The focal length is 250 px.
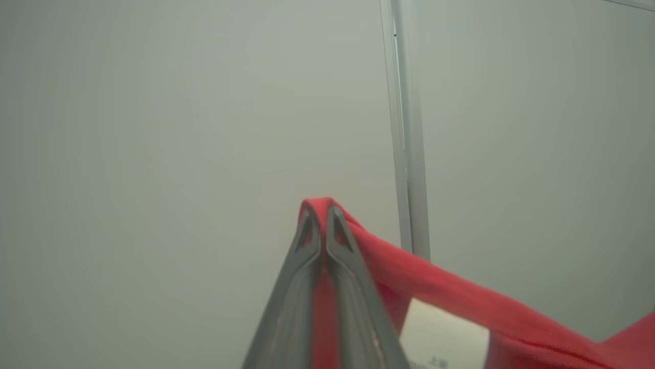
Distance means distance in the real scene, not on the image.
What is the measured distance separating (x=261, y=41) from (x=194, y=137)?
0.659 feet

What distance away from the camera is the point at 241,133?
43.4 cm

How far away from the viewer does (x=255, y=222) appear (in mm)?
470

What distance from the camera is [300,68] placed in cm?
44.1

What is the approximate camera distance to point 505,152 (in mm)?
516

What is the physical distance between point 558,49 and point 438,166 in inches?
14.20

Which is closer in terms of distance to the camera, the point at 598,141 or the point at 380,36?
the point at 380,36

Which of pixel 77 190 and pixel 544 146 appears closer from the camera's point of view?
pixel 77 190

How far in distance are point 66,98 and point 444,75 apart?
65.6 centimetres

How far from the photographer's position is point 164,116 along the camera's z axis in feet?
1.33

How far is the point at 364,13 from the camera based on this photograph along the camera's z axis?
1.498 feet

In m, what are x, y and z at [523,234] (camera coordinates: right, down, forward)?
(0.437, 0.086, 0.544)

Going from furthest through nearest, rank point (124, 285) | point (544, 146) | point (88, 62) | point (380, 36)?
1. point (544, 146)
2. point (380, 36)
3. point (124, 285)
4. point (88, 62)

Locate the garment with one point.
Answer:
(461, 302)

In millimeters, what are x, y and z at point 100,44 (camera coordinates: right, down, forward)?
(-355, -238, 366)

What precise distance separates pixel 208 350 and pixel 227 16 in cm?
59.3

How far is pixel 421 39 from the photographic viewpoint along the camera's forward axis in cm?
47.2

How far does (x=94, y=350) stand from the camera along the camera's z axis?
402 mm
